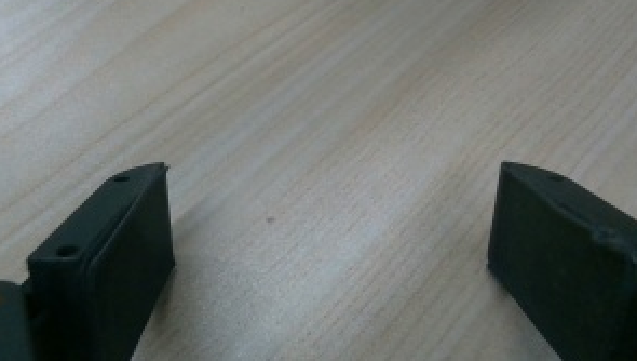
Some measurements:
the point at [599, 148] distance to camera (centimeters)	13
3D distance between the point at [3, 225] and the point at [240, 20] (centimeters)	9
the point at [480, 148] depth (centimeters)	13
depth of the point at [3, 225] (centimeters)	11
